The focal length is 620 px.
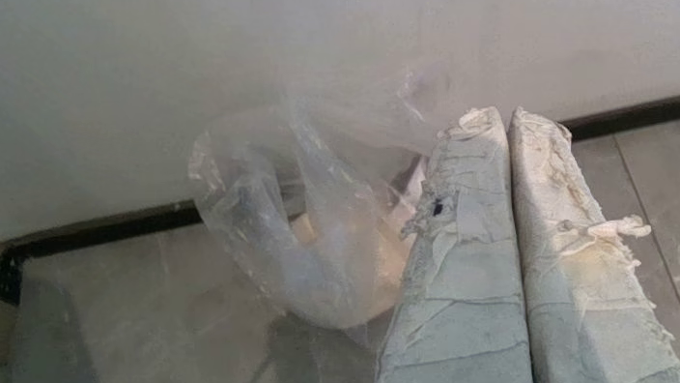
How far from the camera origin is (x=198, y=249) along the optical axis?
2.803 ft

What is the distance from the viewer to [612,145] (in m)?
0.80

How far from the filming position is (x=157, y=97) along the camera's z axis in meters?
0.66

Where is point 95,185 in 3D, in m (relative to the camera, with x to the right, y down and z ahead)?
(-0.279, -0.008, 0.788)

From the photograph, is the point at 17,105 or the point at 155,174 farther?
the point at 155,174

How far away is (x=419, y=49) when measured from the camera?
0.64m

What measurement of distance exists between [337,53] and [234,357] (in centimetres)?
37.9

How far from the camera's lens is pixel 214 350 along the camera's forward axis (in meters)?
0.78

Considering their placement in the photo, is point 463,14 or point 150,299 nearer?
point 463,14

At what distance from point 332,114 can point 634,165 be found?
0.40 metres

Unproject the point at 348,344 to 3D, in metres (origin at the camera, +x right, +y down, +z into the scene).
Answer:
(0.012, 0.179, 0.753)

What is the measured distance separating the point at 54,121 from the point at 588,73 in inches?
22.78

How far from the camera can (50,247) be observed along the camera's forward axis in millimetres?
881

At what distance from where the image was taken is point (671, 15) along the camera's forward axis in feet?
2.08

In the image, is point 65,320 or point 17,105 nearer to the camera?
point 17,105

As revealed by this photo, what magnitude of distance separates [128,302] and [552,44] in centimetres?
59.7

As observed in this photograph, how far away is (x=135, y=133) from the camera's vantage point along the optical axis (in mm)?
710
